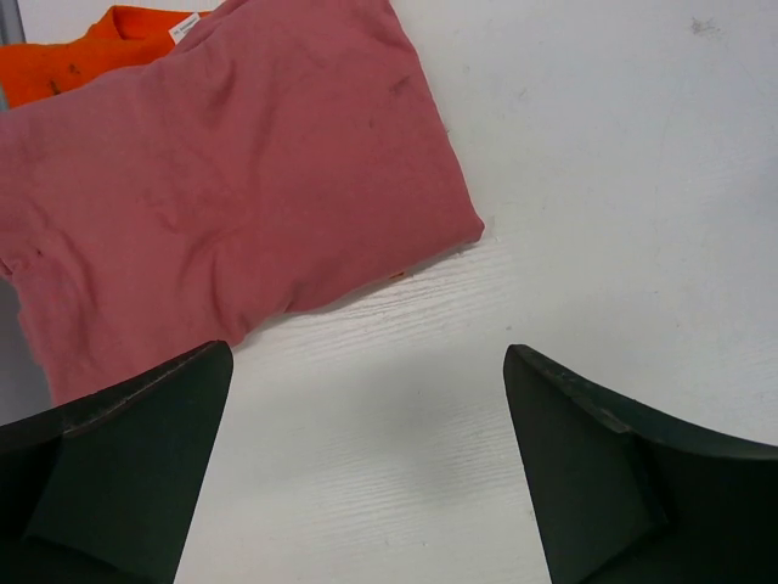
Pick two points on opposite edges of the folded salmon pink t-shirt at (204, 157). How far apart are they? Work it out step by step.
Real size ~ 17.3 cm
Edges: (162, 58), (273, 316)
Size in pixels = sqrt((273 - 162)**2 + (316 - 58)**2) = 281 px
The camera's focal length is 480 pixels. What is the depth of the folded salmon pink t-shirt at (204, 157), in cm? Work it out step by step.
Depth = focal length * real size / size in pixels = 480 * 17.3 / 281 = 29.6 cm
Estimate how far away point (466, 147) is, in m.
0.333
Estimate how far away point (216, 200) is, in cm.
31.1
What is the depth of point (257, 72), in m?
0.291
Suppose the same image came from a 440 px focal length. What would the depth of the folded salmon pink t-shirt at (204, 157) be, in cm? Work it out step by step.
Depth = focal length * real size / size in pixels = 440 * 17.3 / 281 = 27.1 cm
